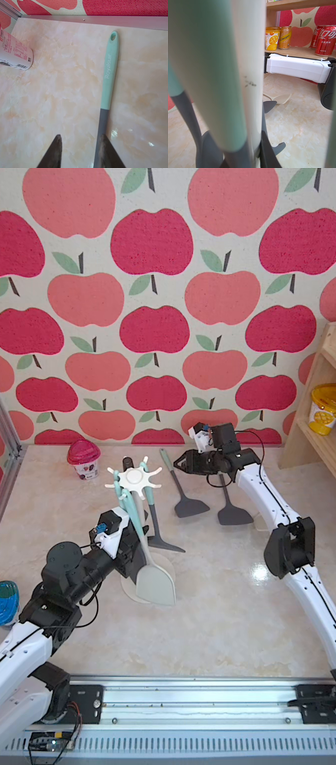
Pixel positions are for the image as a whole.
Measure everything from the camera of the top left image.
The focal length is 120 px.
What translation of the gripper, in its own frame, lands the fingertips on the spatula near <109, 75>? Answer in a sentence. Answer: Expressed in the hand's own frame, the displacement to the spatula near <109, 75> is 0.041 metres right, 0.015 metres up and 0.083 metres forward.
